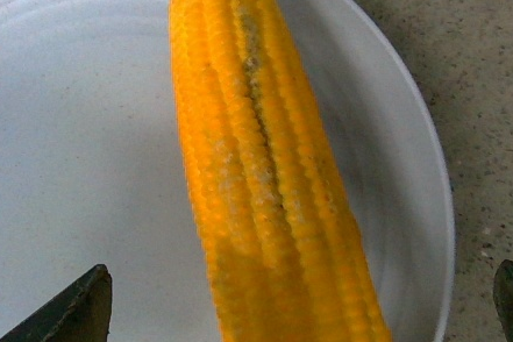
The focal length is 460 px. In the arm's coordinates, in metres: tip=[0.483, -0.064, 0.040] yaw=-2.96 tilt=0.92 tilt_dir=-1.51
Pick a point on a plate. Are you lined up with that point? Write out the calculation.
Plate: pixel (36, 165)
Where the gripper would land if lowered vertically: (276, 291)
Gap right in the picture ≈ -0.080 m
Gap up in the picture ≈ 0.046 m
Picture right, in the arm's axes = (cos(yaw), sin(yaw)) = (cos(-2.96), sin(-2.96)) = (-0.984, -0.181)
Picture up, in the arm's axes = (-sin(yaw), cos(yaw)) = (0.181, -0.984)
Move = gap right × picture right + gap up × picture up = -0.080 × (-0.984, -0.181) + 0.046 × (0.181, -0.984) = (0.087, -0.031) m
Target = tip + move = (0.483, -0.064) + (0.087, -0.031) = (0.570, -0.095) m
Distance to move = √(0.087² + (-0.031)²) = 0.092 m
Lined up (within 0.02 m)? 0.092 ≥ 0.02, so no
